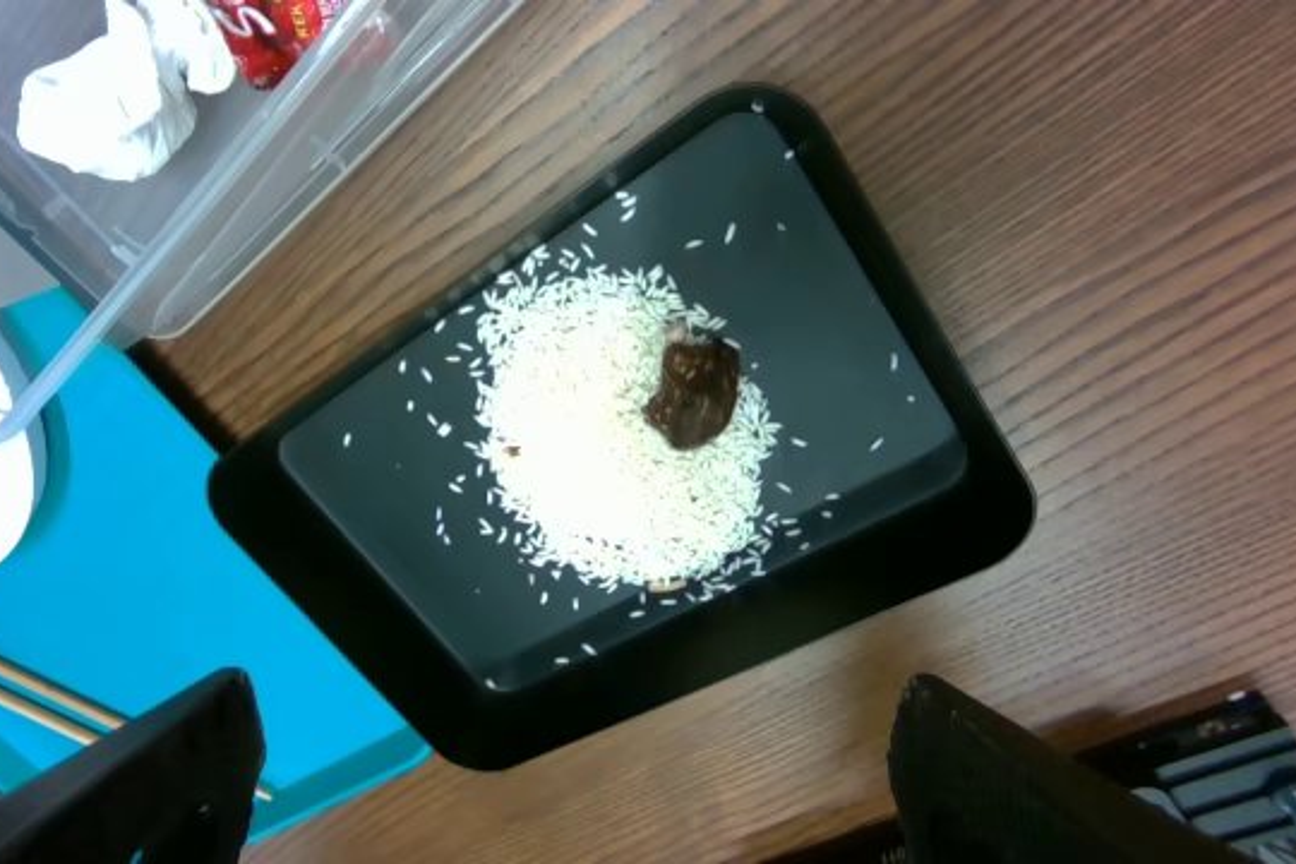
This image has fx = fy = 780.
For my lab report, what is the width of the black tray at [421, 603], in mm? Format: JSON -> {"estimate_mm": 194}
